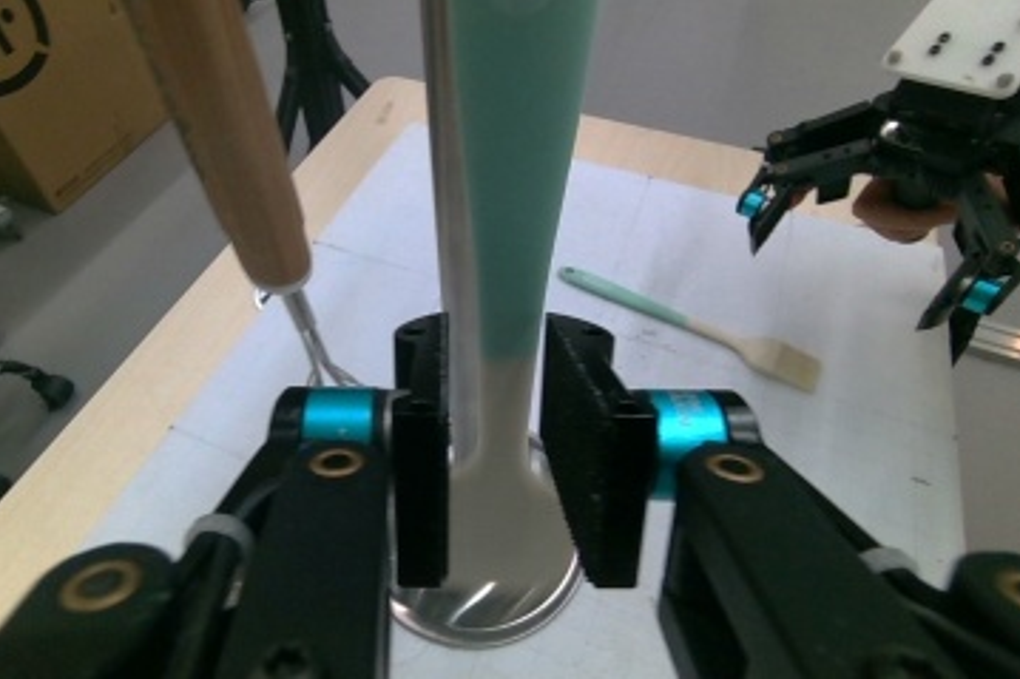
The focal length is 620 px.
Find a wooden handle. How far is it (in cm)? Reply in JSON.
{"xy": [191, 32], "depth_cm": 9.4}
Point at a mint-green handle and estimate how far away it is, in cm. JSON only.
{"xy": [572, 274], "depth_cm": 50.7}
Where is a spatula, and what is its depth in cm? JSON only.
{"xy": [771, 356], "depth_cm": 45.0}
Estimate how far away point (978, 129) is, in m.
0.302
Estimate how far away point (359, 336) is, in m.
0.481
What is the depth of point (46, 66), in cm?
138.6
